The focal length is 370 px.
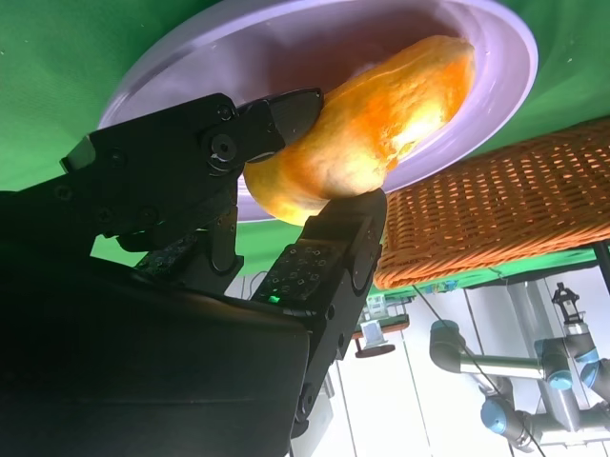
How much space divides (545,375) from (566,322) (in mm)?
204

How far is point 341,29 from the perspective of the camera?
12.4 cm

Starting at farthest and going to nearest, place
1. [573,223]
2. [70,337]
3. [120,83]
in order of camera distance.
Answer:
[573,223] > [120,83] > [70,337]

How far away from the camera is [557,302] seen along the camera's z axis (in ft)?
4.318

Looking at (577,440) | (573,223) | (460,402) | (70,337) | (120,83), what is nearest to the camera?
(70,337)

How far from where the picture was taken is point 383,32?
129 millimetres

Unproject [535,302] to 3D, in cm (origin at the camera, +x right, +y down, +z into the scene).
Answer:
(86.5, 28.7, 141.0)

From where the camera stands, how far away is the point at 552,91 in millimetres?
205

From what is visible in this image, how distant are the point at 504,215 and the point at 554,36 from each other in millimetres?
129

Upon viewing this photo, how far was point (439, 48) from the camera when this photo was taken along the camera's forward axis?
109 millimetres

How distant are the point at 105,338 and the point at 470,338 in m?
1.916

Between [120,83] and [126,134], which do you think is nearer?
[126,134]

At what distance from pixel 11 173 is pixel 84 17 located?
0.339 ft

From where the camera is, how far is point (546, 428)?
1.401 m

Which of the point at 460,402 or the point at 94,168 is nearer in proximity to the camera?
the point at 94,168

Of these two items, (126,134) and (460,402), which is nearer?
(126,134)

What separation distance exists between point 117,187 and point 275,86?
0.095 m

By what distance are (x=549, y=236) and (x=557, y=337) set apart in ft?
4.477

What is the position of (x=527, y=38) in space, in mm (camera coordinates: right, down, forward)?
(75, -65, 125)

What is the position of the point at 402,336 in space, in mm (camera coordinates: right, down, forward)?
(462, 544, 1845)

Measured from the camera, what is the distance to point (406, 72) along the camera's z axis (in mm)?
108

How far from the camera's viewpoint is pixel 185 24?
10.5 centimetres

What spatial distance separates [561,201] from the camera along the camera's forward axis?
0.795 ft
